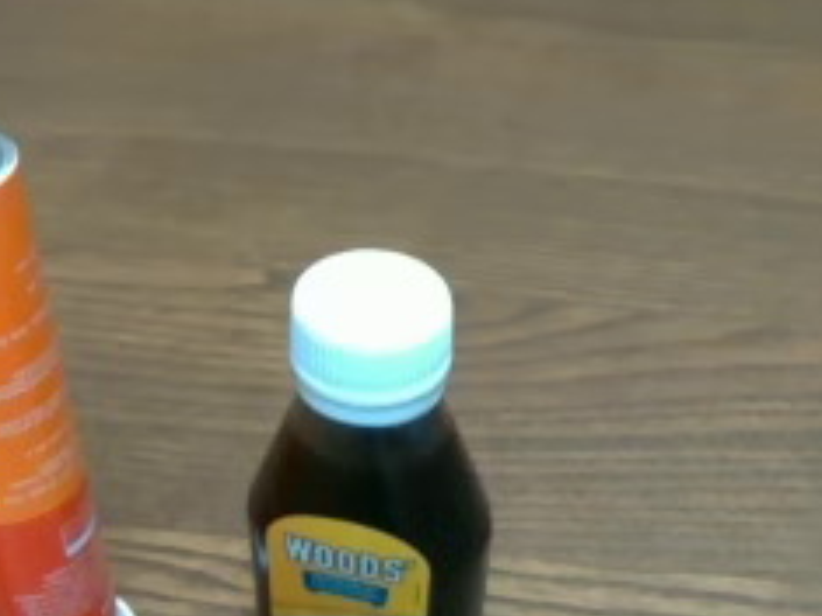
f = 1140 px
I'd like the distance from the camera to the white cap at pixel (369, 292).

20.8 centimetres

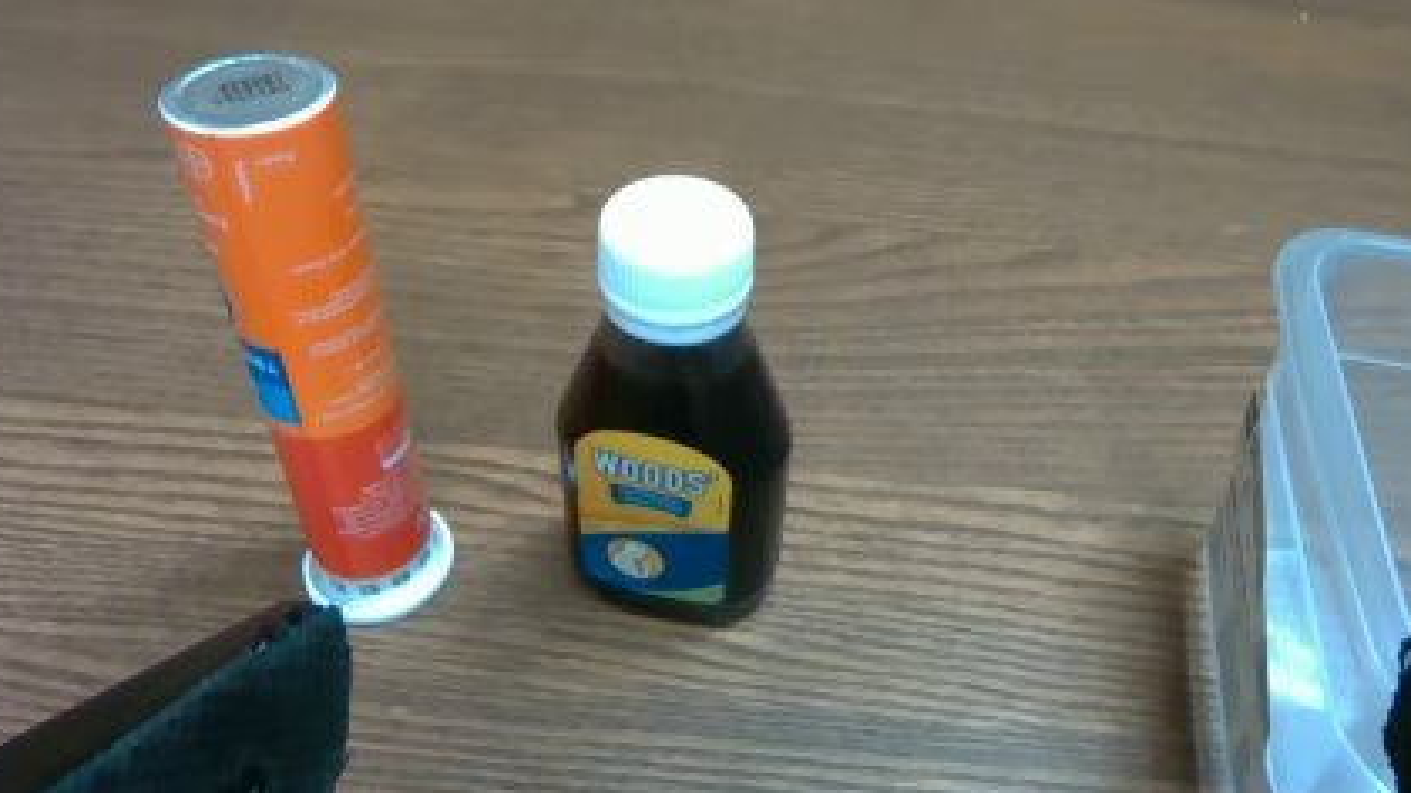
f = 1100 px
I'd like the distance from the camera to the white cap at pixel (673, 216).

20.8 centimetres

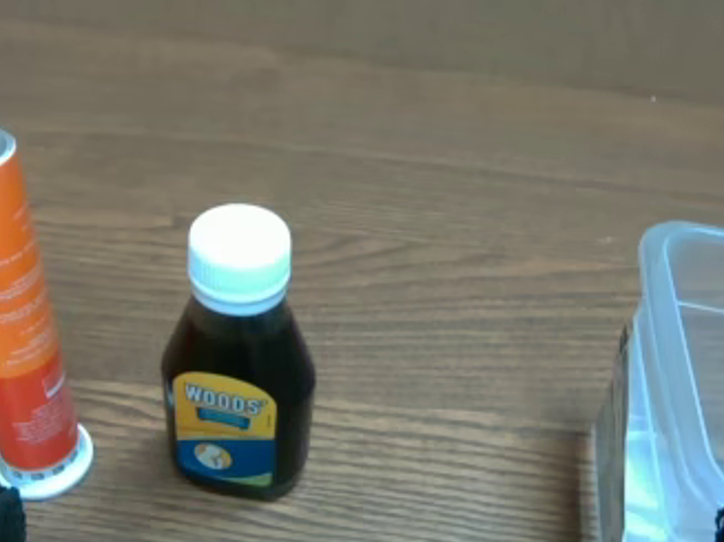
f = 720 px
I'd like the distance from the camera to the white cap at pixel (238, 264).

20.2 centimetres

